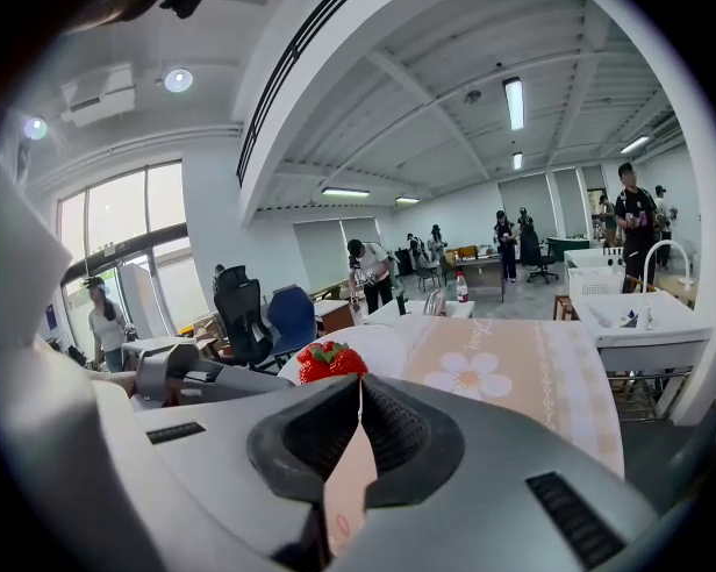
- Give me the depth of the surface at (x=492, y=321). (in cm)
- 45.2 cm
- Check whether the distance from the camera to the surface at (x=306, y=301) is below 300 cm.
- yes
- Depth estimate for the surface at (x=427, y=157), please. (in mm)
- 2929 mm
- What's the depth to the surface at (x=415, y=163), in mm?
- 3137 mm
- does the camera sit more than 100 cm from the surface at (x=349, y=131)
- yes
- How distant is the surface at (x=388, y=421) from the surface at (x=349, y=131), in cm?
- 280.5 cm
